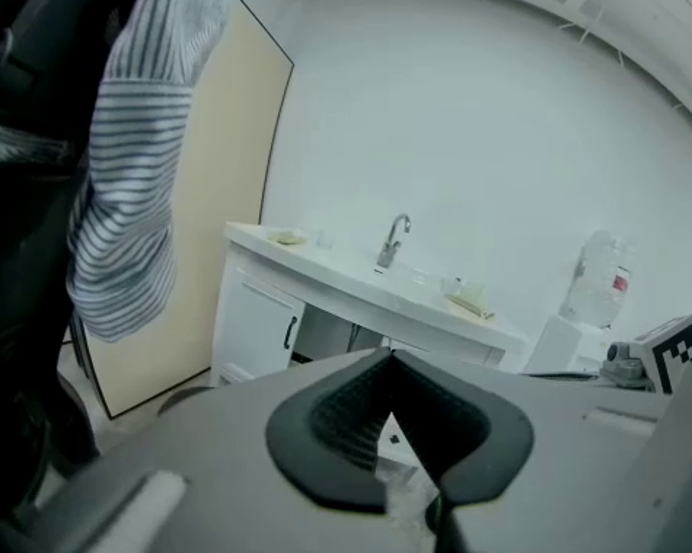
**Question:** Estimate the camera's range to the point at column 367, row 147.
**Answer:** 38.9 in

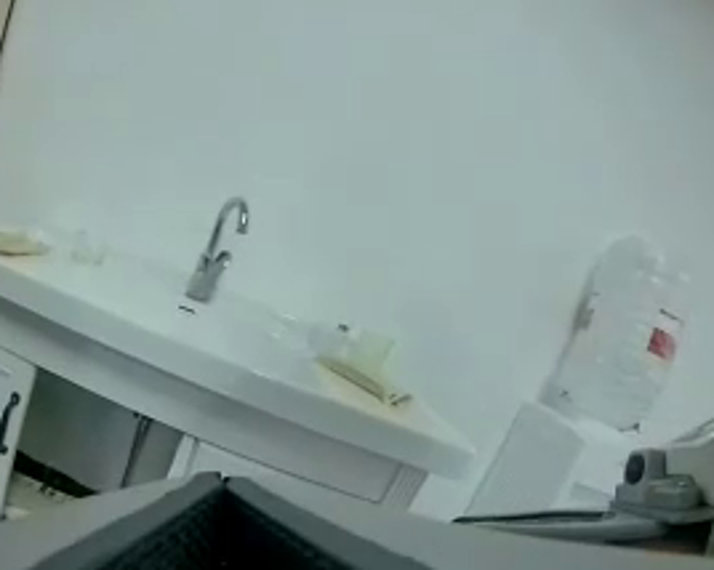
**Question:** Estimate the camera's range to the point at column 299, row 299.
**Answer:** 39.3 in

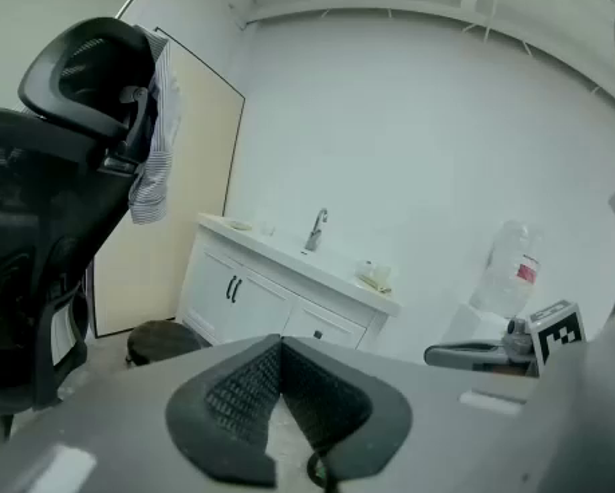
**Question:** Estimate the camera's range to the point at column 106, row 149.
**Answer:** 7.3 in

